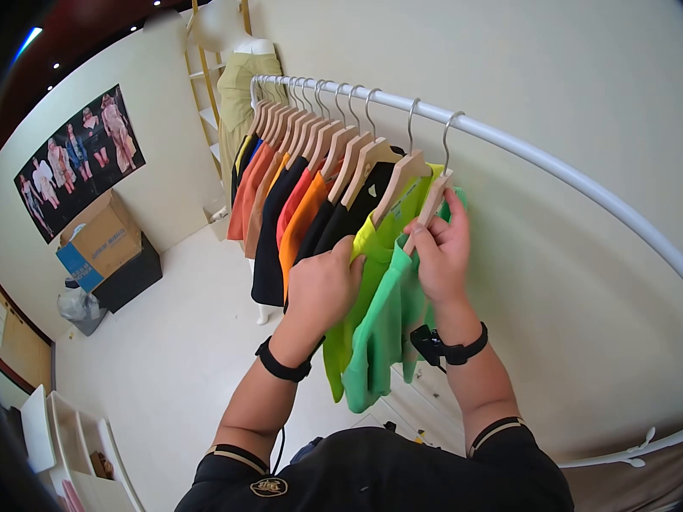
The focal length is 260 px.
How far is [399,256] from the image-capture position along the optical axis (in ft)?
0.962

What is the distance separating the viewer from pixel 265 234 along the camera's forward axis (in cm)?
47.1

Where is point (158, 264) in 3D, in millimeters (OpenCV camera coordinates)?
(-1740, 88, 2043)

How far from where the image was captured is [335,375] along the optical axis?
17.04 inches

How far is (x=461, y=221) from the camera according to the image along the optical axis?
0.286 m

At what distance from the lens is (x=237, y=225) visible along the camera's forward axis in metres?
0.630

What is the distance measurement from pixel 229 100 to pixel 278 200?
2.944 ft

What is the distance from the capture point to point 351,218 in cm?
40.3

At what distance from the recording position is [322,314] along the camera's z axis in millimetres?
292

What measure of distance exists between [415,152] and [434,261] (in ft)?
0.539

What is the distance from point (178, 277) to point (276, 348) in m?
2.105

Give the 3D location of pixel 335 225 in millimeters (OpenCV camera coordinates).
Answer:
(-10, -45, 387)

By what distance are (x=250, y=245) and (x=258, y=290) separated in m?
0.104

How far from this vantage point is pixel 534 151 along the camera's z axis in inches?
7.17

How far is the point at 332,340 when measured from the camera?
15.57 inches

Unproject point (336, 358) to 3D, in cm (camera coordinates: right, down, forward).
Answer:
(-1.1, 16.9, 41.3)

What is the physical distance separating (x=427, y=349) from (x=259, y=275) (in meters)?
0.363
